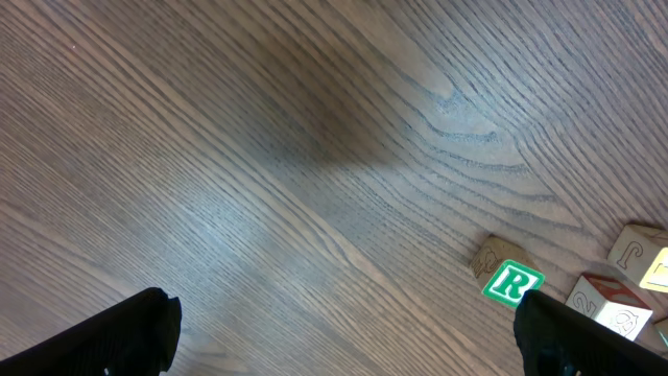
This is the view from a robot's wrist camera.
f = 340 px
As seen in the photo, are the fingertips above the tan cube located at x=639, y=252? No
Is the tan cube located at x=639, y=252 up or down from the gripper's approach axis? Down
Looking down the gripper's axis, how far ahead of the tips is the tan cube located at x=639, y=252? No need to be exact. 102 millimetres
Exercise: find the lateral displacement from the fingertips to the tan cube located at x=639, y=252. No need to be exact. Right 192 millimetres
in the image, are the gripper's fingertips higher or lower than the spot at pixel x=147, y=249 Lower
